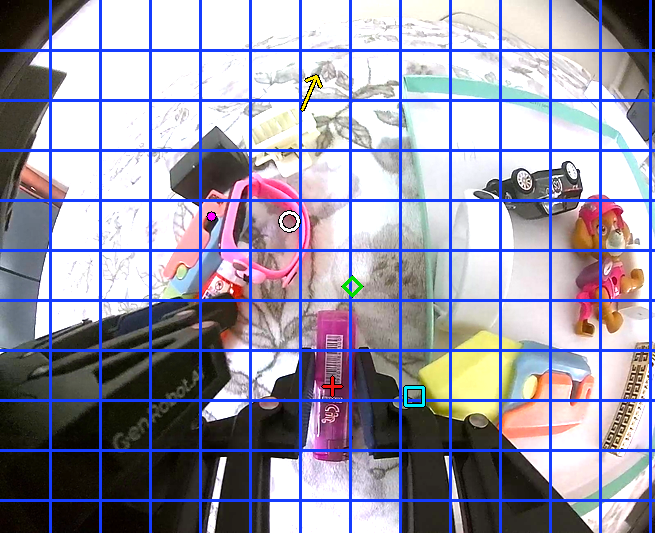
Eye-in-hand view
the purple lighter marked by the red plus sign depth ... 11.5 centimeters
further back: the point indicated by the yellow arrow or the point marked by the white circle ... The point indicated by the yellow arrow
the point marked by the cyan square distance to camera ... 11.6 centimeters
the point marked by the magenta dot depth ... 14.8 centimeters
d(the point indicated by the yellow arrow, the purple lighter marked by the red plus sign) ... 26.5 centimeters
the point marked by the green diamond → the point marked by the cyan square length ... 6.7 centimeters
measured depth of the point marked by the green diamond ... 13.5 centimeters
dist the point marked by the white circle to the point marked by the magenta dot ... 5.3 centimeters
